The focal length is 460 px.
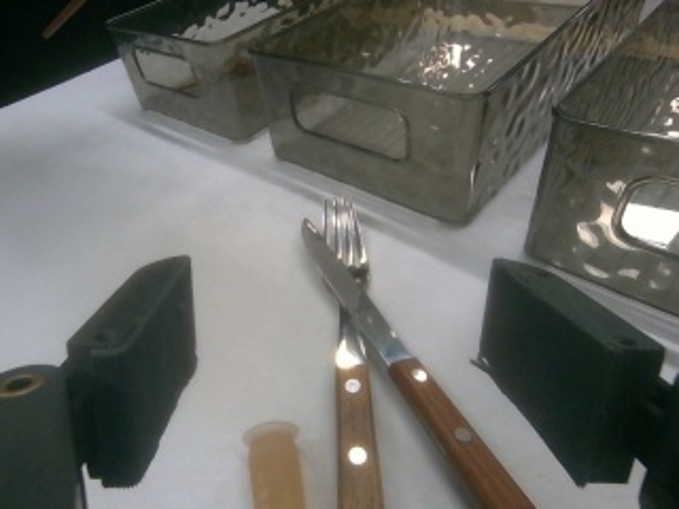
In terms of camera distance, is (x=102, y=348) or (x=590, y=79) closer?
(x=102, y=348)

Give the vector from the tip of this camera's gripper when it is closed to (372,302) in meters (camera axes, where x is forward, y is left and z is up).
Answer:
(0.114, -0.017, -0.017)

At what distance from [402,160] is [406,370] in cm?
11.7

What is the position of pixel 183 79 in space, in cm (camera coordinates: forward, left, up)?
(34.3, 11.9, 13.4)

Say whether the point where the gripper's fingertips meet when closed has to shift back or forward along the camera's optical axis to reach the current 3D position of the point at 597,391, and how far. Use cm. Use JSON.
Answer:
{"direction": "back", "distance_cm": 4.0}

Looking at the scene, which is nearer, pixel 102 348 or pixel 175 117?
pixel 102 348

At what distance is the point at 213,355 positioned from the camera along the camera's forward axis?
21.0cm

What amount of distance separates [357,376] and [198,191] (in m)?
0.187

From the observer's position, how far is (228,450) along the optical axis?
0.177 metres

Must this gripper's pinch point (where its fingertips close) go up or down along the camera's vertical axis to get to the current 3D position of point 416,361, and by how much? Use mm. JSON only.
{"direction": "down", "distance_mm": 36}

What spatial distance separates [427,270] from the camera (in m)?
0.239

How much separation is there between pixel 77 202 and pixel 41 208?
1.07 inches

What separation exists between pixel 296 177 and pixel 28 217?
193mm

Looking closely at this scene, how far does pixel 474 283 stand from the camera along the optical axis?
23.0 cm

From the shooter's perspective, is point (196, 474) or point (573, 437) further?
point (196, 474)

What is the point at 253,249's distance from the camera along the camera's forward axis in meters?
0.262

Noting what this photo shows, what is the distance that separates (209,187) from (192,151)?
5.6cm

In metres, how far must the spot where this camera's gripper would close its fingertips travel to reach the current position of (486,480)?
0.091

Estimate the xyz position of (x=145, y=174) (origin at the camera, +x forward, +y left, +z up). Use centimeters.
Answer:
(33.2, 14.5, 6.0)

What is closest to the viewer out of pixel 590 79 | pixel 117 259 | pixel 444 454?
pixel 444 454

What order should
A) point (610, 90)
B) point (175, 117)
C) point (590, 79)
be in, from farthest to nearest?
point (175, 117), point (610, 90), point (590, 79)

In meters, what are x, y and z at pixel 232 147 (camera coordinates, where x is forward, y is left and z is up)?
(0.348, 0.082, 0.082)

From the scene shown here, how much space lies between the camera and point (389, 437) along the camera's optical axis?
0.177 meters

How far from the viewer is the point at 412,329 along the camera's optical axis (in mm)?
213

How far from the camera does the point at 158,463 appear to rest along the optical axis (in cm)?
17.5

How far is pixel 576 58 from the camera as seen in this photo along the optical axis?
0.284 meters

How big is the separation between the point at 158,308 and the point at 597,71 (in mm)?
209
